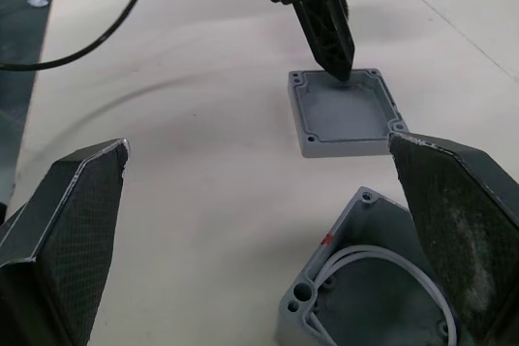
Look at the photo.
The small grey square plastic box at pixel (344, 119) less wide than 0.04 m? (yes/no)
No
From where this photo was taken, how far away is the small grey square plastic box at pixel (344, 119)? (Unit: m)
It's roughly 0.258 m from the lens.
